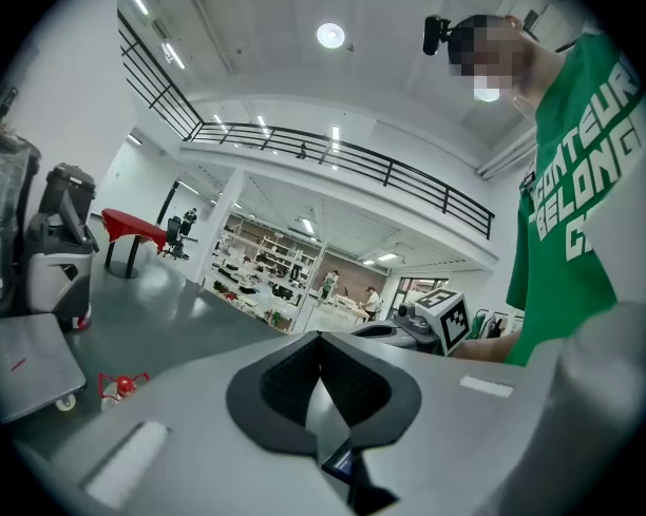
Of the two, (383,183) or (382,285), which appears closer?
(383,183)

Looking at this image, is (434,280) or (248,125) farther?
(434,280)

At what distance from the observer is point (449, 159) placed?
117.30 inches

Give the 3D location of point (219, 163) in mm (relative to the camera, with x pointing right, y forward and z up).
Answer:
(-2210, 2766, 2042)

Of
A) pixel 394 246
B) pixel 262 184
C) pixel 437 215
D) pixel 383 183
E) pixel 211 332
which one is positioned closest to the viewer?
pixel 211 332

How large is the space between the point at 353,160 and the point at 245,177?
218.8cm

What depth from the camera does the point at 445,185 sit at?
2.709 meters

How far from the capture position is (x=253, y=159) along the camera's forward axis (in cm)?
269.3

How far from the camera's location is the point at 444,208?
2666 millimetres

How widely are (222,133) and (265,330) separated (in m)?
4.825

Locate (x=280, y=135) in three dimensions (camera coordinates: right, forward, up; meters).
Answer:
(-0.938, 2.989, 2.729)

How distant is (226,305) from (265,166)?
8.624 ft

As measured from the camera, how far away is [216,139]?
2984 millimetres

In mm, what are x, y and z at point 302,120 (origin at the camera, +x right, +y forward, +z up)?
(-697, 4559, 4793)

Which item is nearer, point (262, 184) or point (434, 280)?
point (262, 184)

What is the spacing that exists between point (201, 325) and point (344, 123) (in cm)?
613.5

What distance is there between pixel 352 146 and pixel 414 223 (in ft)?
6.468

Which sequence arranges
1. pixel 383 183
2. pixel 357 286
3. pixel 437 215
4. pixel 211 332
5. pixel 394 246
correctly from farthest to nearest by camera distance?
pixel 357 286 > pixel 394 246 > pixel 383 183 > pixel 437 215 > pixel 211 332

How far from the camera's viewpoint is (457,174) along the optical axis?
9.681 ft

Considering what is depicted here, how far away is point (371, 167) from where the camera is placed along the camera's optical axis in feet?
9.470

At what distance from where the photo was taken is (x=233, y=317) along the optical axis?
7.194 ft

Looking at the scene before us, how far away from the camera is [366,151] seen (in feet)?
9.314

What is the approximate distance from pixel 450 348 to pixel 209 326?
2.263 meters
